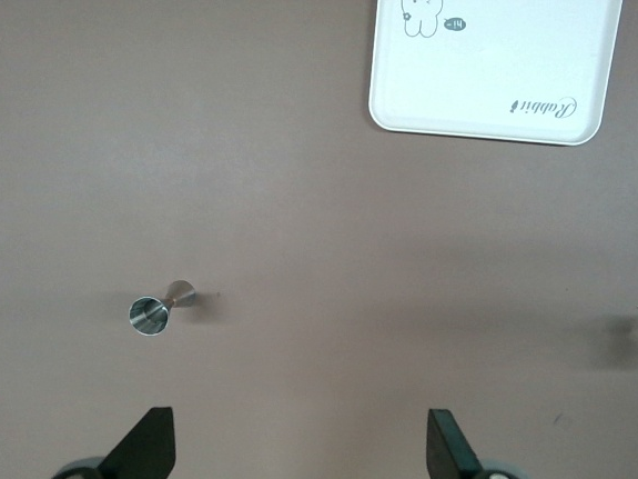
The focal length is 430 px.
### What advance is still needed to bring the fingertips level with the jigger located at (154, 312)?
35.8 cm

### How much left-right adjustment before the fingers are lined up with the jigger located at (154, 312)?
20.1 cm left

